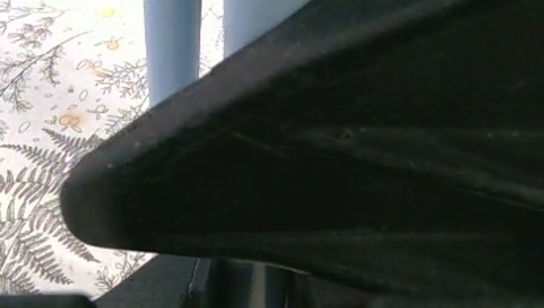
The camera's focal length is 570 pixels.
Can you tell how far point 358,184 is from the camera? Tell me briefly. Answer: Along the camera's viewing axis, point 358,184 is 72 mm out.
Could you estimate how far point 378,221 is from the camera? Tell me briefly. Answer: Along the camera's viewing axis, point 378,221 is 78 mm out.
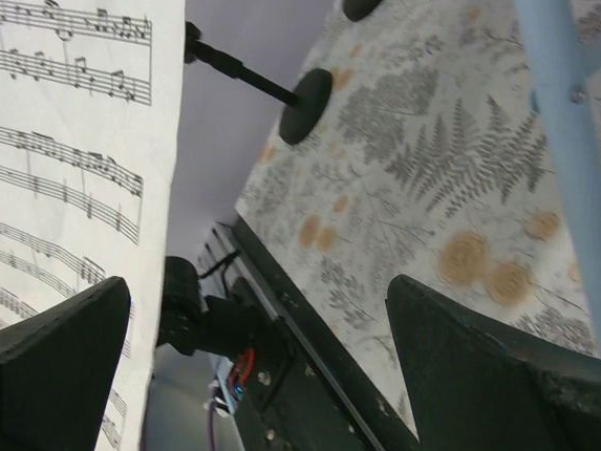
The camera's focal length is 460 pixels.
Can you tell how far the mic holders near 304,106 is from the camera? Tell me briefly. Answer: Along the camera's viewing axis, the mic holders near 304,106 is 614 mm out.
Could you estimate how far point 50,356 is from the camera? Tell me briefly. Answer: Along the camera's viewing axis, point 50,356 is 90 mm out.
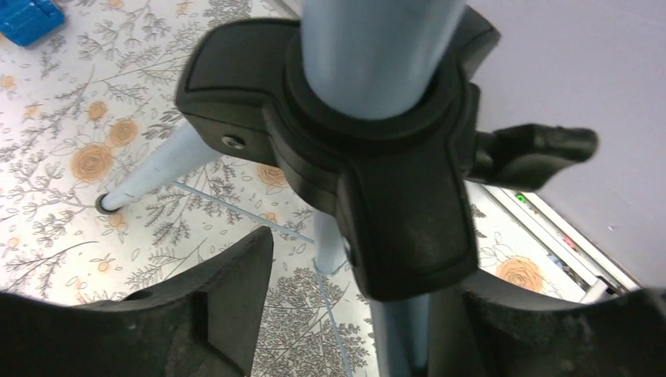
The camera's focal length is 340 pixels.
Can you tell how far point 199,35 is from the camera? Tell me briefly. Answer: Along the camera's viewing axis, point 199,35 is 362 mm out.
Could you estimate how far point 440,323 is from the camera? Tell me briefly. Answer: Along the camera's viewing axis, point 440,323 is 88 mm out.
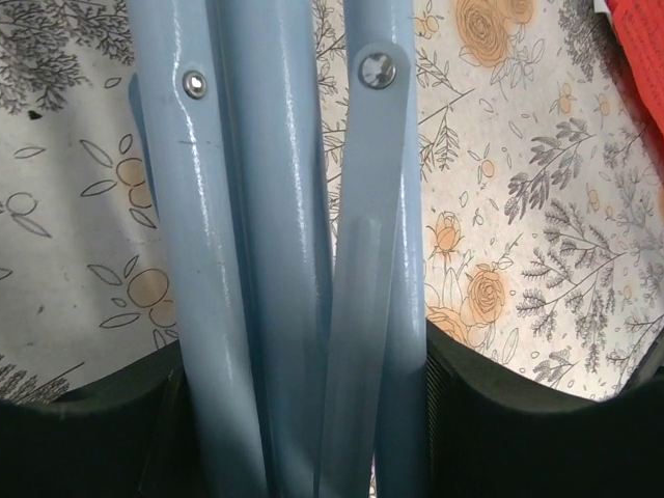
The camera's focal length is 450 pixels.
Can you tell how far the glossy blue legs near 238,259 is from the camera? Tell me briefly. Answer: Along the camera's viewing axis, the glossy blue legs near 238,259 is 80 mm out.
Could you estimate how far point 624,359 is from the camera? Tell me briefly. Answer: Along the camera's viewing axis, point 624,359 is 284 mm out.
